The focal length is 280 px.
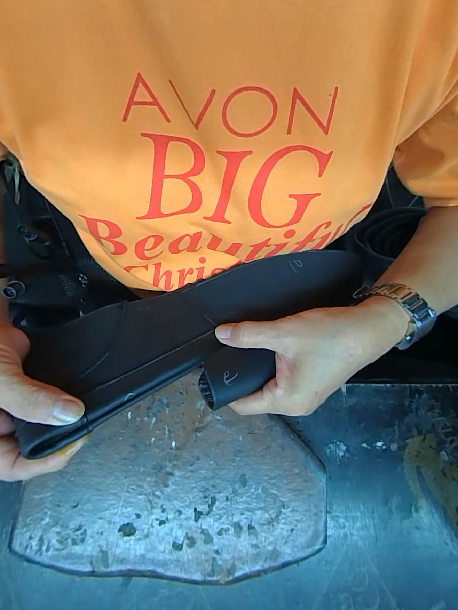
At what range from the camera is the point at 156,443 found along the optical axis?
0.262 metres

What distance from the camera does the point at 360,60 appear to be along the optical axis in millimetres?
138

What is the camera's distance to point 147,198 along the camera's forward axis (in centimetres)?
19.4

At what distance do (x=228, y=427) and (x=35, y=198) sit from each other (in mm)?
335

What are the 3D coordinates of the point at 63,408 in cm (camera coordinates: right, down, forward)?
(-10.6, 6.6, 17.9)

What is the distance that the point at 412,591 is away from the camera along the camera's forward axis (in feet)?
0.819

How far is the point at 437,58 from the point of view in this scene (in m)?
0.143

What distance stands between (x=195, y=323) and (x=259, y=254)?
0.082m

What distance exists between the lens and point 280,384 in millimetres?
197

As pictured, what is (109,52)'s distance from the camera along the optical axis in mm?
137

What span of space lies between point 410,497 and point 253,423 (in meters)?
0.170

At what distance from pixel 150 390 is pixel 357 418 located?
21.5cm

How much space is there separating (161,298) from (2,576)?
284 millimetres

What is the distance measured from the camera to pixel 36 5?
0.403ft

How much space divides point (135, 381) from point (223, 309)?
0.302 feet

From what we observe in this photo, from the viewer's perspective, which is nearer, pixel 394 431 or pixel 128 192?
pixel 128 192

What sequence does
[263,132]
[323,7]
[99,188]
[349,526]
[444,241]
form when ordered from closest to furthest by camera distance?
[323,7] → [263,132] → [99,188] → [444,241] → [349,526]

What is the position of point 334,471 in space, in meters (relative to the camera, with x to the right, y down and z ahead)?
(0.105, 0.166, 0.277)

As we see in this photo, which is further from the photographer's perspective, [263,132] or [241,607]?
[241,607]

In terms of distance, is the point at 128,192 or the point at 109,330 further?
the point at 109,330

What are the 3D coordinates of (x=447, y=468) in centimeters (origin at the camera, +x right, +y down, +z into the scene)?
(21.8, 16.4, 27.9)

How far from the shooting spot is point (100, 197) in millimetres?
192

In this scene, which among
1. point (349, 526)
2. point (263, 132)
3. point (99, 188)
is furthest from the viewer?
point (349, 526)
